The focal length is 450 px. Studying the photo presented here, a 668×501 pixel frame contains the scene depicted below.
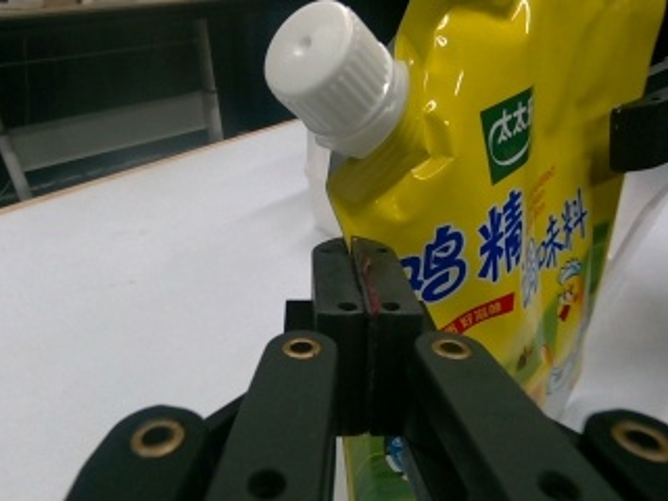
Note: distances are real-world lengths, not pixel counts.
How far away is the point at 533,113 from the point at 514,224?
32 mm

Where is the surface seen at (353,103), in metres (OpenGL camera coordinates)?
(0.004, 0.030, -0.093)

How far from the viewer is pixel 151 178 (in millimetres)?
462

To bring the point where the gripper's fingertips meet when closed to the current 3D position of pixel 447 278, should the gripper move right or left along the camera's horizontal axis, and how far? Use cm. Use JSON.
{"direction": "right", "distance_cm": 2.7}

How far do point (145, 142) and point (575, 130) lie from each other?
1.720 metres

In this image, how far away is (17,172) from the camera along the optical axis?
1.390 m

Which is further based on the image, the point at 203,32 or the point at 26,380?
the point at 203,32

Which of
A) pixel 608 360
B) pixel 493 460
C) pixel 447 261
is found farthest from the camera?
pixel 608 360

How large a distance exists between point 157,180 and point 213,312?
0.223 m

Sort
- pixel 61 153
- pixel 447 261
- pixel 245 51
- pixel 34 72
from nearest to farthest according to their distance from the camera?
pixel 447 261 < pixel 34 72 < pixel 61 153 < pixel 245 51

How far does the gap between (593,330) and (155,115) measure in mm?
1653

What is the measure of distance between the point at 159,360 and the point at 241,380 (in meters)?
0.053

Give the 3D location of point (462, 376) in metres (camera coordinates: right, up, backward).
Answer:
(0.018, -0.018, -0.066)

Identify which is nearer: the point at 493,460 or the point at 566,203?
the point at 493,460

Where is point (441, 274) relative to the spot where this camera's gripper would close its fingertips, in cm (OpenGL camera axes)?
(2.5, 0.1, -0.5)

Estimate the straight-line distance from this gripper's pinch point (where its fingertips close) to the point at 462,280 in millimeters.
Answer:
33

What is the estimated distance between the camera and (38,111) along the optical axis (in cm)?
138.4

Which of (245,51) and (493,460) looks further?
(245,51)

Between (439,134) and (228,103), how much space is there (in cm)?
181.9

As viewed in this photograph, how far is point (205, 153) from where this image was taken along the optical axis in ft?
1.706

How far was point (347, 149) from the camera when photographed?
104 millimetres

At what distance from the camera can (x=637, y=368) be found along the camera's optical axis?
26.8 cm

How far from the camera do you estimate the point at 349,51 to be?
3.49 inches

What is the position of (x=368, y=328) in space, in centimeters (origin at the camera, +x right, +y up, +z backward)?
(0.6, -1.4, -8.1)

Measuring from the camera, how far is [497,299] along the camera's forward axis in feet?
0.438

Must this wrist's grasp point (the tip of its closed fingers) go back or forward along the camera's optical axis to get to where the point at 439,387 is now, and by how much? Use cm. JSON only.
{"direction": "back", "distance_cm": 5.0}

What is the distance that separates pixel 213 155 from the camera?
51.7 cm
